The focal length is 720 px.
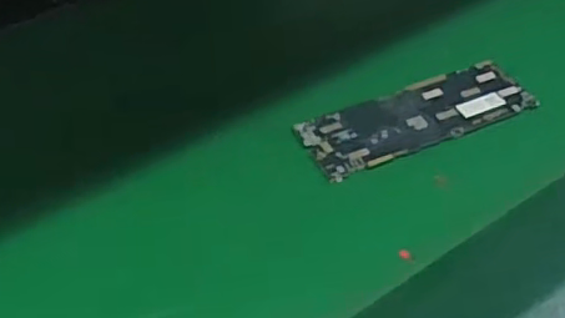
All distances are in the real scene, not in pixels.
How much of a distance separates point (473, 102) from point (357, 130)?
2.58 inches

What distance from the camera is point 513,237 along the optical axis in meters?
0.31

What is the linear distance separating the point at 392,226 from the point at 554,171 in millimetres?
78

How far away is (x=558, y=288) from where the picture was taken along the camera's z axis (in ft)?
0.95

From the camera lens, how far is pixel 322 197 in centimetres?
34.1

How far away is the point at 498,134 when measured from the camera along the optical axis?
363 mm

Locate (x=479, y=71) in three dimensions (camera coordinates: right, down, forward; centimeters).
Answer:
(10.9, -4.8, 40.0)

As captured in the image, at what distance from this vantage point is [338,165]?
0.35 metres

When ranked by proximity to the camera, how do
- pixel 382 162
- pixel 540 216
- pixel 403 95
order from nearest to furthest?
pixel 540 216
pixel 382 162
pixel 403 95

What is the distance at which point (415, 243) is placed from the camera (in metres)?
0.32

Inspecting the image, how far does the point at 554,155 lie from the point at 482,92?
61 millimetres

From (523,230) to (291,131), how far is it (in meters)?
0.12

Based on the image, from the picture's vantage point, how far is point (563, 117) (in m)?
0.36

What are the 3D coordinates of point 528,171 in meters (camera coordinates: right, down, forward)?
(0.114, 0.006, 0.335)

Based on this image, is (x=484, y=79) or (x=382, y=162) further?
(x=484, y=79)

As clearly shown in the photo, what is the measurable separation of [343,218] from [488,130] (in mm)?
94

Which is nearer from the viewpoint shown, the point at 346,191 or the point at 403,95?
the point at 346,191

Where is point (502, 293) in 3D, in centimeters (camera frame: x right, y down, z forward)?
(8.8, 5.4, 28.9)

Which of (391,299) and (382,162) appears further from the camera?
(382,162)

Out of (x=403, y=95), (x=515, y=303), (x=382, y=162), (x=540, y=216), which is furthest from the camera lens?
(x=403, y=95)

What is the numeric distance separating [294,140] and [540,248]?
0.420ft

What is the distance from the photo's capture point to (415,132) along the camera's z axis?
366 millimetres

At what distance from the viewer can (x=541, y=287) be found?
290mm
